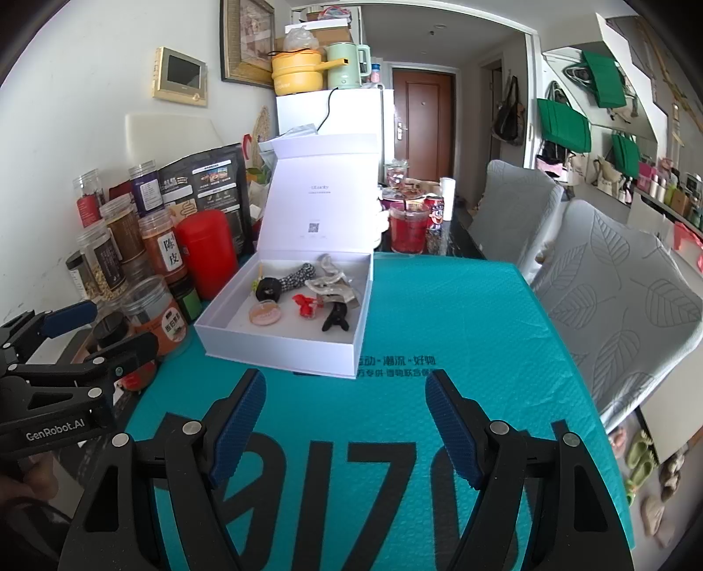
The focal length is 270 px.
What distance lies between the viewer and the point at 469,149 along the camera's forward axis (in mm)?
2838

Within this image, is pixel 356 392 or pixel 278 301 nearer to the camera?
pixel 356 392

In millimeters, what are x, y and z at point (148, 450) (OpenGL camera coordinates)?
(-66, -50, -61)

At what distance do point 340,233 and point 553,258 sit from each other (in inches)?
19.56

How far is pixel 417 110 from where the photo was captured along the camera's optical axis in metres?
3.108

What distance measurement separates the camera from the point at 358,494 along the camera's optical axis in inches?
8.12

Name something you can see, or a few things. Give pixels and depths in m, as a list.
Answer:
- teal worktop (461, 316): 0.404 m

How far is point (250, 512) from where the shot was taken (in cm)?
18.7

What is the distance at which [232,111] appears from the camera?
0.746m

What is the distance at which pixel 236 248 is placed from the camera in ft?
1.856

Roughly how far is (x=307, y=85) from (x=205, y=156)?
0.755 m

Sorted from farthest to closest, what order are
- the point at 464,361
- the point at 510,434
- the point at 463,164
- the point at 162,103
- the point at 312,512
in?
the point at 463,164 > the point at 162,103 > the point at 464,361 > the point at 312,512 > the point at 510,434

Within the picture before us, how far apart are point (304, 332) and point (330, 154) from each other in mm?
375

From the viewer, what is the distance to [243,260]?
596mm

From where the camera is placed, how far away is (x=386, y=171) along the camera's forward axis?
2.947 feet

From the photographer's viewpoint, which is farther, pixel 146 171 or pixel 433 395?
pixel 146 171

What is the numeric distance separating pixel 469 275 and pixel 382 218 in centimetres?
22.0

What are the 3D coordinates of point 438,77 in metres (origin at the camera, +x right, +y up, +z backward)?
(1.329, 3.167, -2.717)
